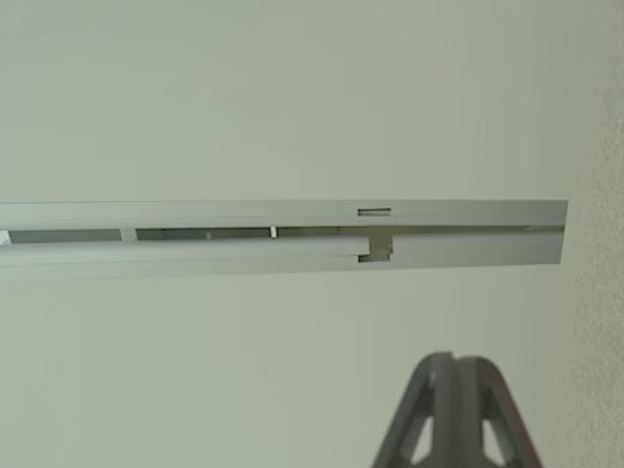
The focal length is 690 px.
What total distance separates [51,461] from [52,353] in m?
0.143

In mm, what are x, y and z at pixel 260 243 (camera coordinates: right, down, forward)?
(-47, 11, 718)

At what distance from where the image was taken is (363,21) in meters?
0.651

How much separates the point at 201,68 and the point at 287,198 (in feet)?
0.461

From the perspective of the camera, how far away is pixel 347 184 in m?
0.701

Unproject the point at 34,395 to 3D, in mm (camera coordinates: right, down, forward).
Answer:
(-291, 175, 785)

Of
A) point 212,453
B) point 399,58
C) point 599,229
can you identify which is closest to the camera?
point 599,229

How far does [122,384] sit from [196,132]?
0.287 metres

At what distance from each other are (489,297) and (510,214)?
0.317 feet

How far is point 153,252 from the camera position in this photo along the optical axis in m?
0.720

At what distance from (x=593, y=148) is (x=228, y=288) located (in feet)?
1.525

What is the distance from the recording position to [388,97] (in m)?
0.675

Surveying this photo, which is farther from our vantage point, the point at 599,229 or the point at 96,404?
the point at 96,404

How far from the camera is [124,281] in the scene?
736mm

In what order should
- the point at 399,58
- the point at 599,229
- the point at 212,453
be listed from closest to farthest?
the point at 599,229
the point at 399,58
the point at 212,453

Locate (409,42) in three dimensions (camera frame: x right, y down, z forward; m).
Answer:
(0.093, -0.175, 0.657)

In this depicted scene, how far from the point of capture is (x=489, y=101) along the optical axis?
67.6 centimetres

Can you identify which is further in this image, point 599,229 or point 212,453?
point 212,453

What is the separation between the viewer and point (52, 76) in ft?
2.205

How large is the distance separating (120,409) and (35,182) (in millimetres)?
257

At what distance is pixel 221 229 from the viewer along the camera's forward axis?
72.3cm

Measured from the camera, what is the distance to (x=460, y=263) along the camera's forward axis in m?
0.729
